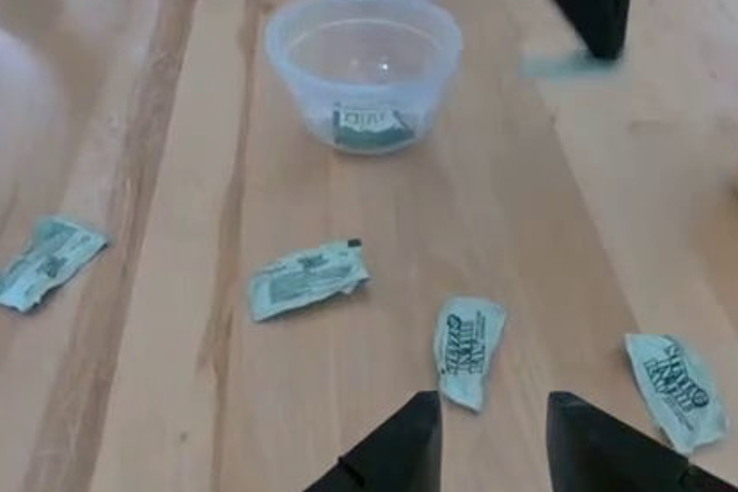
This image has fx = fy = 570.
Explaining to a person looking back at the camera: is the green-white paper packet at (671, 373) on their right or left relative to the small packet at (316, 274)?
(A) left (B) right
(A) left

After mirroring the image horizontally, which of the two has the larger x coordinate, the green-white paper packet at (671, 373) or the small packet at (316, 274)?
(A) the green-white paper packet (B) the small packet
(B) the small packet

